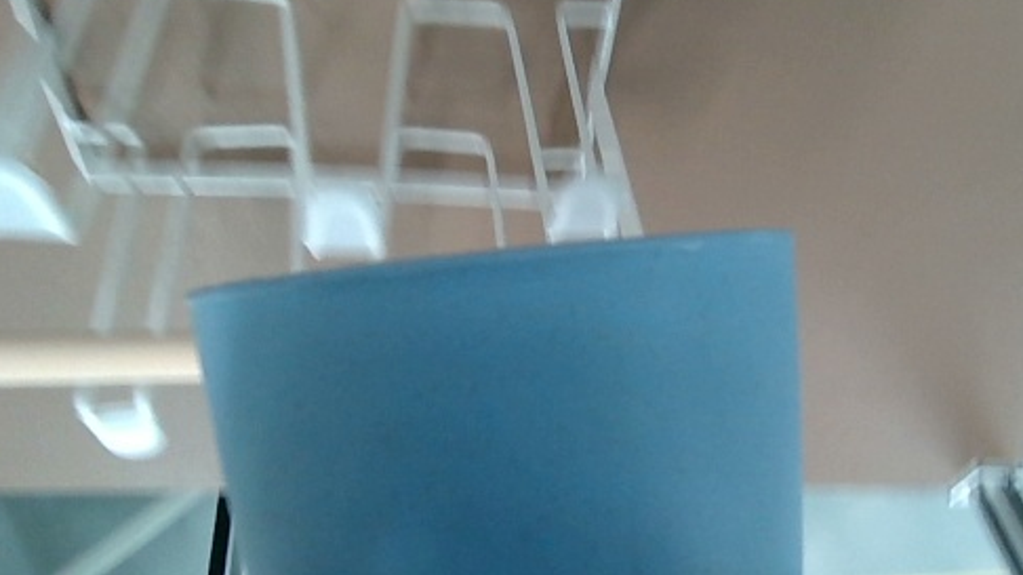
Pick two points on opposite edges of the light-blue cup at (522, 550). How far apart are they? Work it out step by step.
Actual span ≈ 6.2 cm
Edges: (246, 565), (801, 535)
Span in the image = √((801 - 246)² + (565 - 535)²) = 556 px
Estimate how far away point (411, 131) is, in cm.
38.5
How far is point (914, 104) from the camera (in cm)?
43.2
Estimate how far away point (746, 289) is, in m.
0.08
